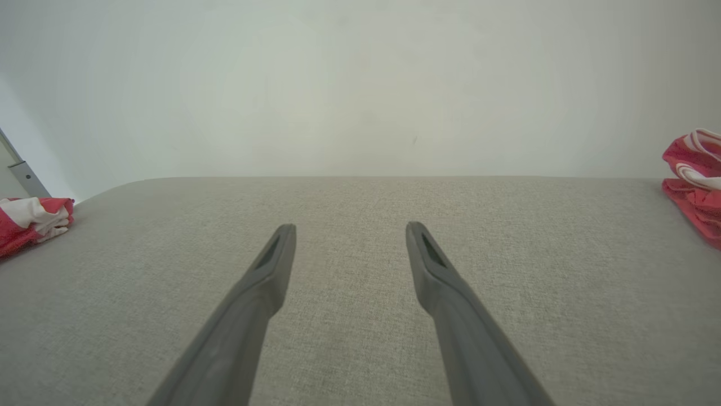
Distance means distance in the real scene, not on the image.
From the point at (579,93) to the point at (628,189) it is 194 mm.
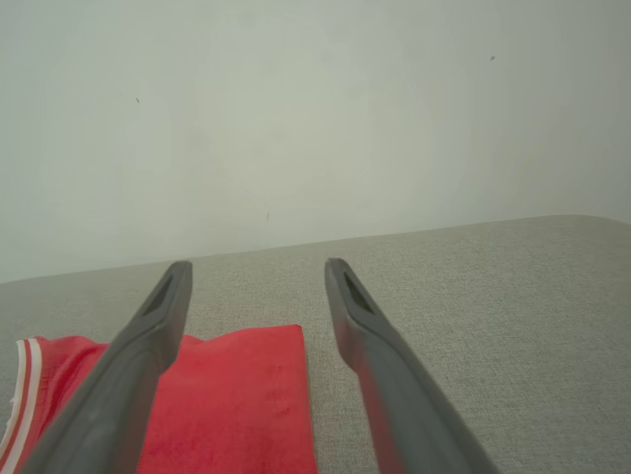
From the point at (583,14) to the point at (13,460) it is 804 mm.
